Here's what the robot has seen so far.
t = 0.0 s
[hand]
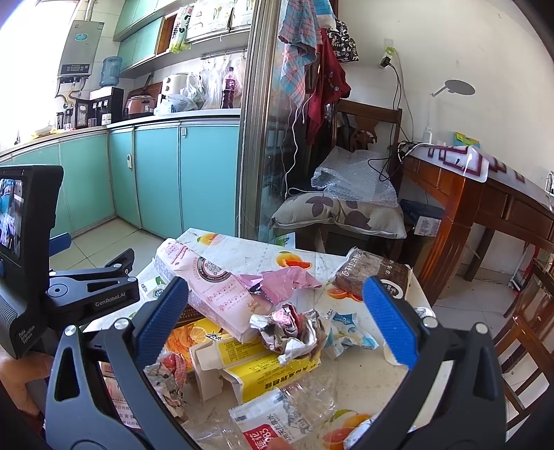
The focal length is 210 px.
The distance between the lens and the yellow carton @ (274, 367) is 16.3 cm.
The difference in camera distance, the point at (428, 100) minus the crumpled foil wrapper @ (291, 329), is 67.9 cm.
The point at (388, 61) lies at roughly 81.3 cm from the camera.
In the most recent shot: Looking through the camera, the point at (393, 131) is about 98.6 cm away.
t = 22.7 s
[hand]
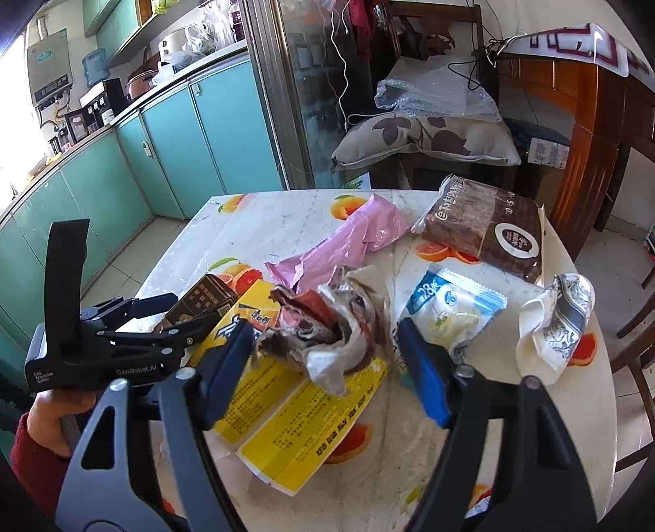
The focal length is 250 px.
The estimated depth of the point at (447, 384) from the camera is 6.9 cm.
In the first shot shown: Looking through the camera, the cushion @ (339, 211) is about 71.3 cm away.
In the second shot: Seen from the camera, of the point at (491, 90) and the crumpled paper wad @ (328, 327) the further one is the point at (491, 90).
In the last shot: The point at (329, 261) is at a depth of 22.0 cm.
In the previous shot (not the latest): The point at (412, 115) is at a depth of 92.0 cm.
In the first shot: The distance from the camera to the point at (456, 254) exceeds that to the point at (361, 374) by 13.7 cm.
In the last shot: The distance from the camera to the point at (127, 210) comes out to 122.4 cm.
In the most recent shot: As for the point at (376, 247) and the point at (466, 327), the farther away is the point at (376, 247).
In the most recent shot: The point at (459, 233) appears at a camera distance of 22.2 cm.
